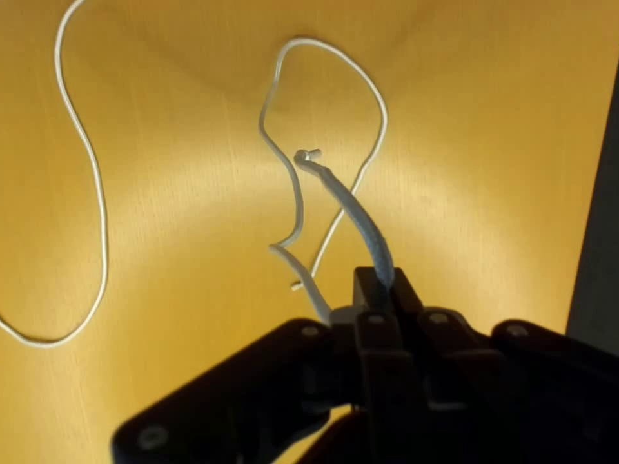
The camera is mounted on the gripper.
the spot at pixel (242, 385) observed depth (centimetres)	9.8
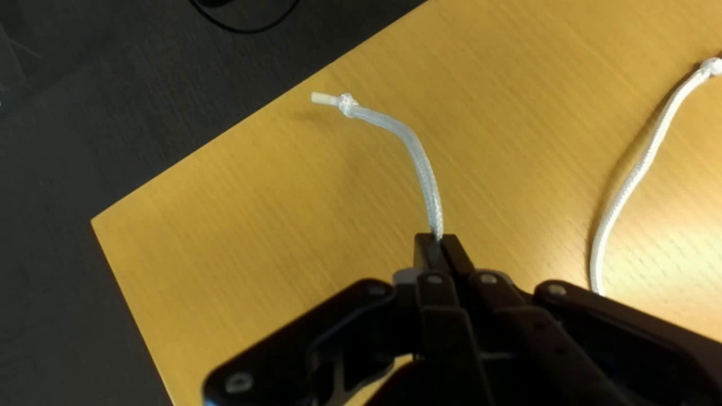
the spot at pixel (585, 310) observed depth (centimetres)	11.1
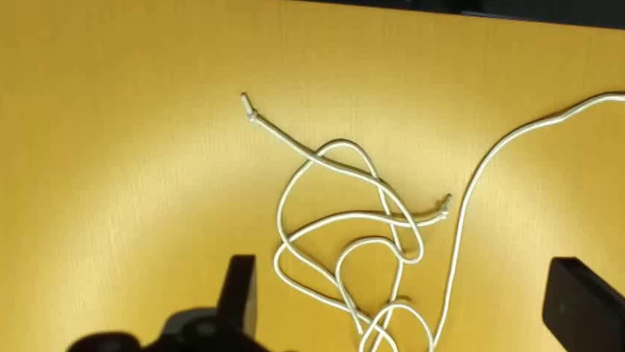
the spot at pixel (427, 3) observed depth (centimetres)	58.2
